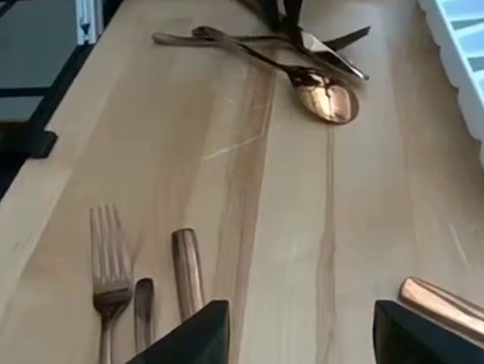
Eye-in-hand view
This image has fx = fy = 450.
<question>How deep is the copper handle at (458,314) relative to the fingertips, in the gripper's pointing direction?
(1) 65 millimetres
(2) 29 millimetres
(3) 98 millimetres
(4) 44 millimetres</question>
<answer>3</answer>
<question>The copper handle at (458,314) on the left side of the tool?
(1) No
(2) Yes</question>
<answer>1</answer>
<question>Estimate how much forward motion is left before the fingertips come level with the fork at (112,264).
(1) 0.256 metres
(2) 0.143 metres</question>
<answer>2</answer>
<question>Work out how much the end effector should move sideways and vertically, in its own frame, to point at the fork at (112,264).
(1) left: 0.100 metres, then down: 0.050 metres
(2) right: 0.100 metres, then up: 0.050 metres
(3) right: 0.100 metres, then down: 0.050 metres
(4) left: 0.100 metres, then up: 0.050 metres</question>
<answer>1</answer>
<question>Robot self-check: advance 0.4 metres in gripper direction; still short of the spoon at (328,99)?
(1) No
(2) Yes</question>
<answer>1</answer>
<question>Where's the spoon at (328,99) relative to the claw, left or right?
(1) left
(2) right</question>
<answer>2</answer>
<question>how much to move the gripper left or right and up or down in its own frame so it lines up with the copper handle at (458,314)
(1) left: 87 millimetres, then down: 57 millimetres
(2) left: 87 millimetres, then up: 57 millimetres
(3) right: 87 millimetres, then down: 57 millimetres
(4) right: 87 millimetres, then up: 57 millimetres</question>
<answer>3</answer>
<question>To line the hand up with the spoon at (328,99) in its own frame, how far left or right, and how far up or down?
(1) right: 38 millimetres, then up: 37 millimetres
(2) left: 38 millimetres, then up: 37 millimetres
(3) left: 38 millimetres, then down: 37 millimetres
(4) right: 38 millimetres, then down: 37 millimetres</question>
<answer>1</answer>
